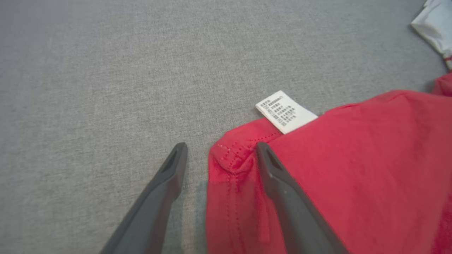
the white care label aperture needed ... 1.2 inches
